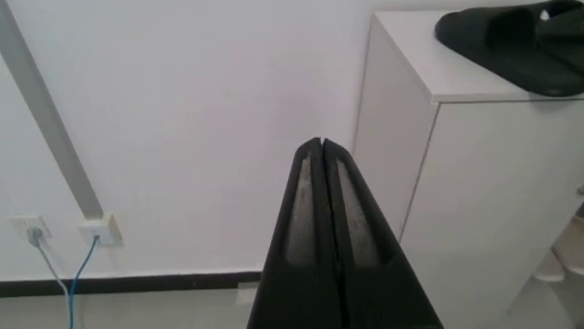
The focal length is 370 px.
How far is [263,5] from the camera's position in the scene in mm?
527

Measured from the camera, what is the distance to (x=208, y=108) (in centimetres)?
62.1

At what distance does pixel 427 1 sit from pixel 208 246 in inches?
25.60

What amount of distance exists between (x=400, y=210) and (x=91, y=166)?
553 millimetres

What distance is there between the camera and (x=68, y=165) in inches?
25.96

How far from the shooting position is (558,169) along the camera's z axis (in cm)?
39.9

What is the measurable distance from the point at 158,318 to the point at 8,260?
0.364 metres

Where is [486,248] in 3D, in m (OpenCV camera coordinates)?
(0.257, 0.112, 0.490)

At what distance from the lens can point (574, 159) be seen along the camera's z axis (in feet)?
1.288

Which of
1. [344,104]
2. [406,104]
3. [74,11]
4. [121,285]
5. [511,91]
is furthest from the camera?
[121,285]

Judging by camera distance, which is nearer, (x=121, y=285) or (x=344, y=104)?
(x=344, y=104)

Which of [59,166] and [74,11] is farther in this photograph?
[59,166]

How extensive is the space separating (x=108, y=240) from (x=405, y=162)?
64.7 centimetres

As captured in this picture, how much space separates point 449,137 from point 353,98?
284 mm

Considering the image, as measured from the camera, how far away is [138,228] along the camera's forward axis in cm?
78.9

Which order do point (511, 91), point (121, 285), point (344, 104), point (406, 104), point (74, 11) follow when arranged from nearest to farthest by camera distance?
point (511, 91) < point (406, 104) < point (74, 11) < point (344, 104) < point (121, 285)

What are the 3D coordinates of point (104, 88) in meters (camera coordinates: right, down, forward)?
(-0.299, -0.121, 0.585)

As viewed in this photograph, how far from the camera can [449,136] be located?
0.352 m

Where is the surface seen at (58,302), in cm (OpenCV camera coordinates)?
(-57.6, 34.0, 90.3)

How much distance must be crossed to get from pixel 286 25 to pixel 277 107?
0.136m

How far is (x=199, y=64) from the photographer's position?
0.572 m

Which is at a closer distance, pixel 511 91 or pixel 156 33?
pixel 511 91

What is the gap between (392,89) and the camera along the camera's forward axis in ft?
1.516
